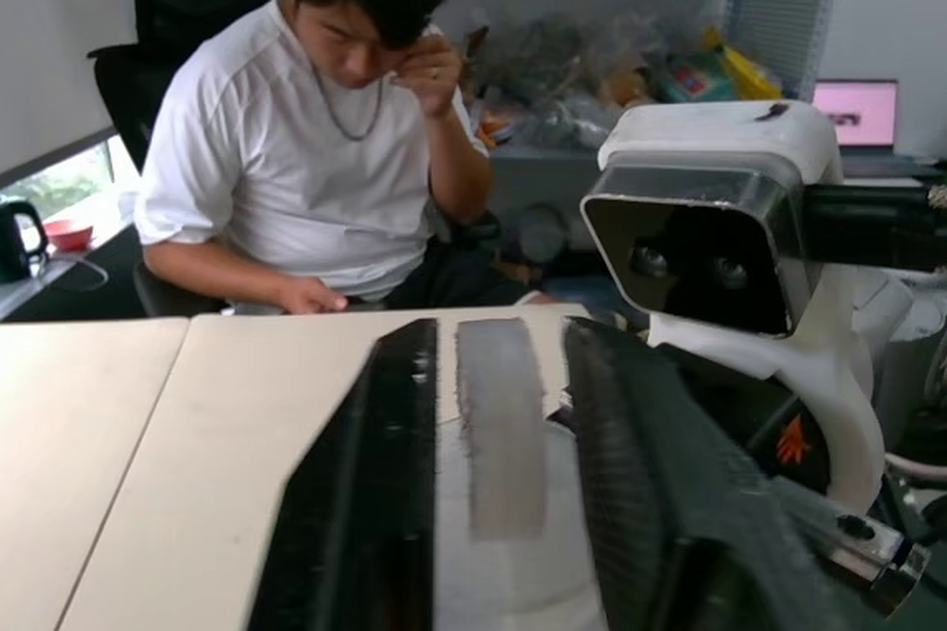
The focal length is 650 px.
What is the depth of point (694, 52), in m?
1.61
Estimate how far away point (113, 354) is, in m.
0.55
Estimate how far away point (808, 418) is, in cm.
14.7
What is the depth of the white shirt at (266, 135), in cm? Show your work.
Actual size ≈ 39.2 cm
Endpoints: (161, 110), (426, 174)
Size in the image = sqrt((426 - 161)^2 + (174 - 110)^2) = 273 px
Distance from the camera = focal length * actual size / size in the image = 650 * 39.2 / 273 = 93.3 cm
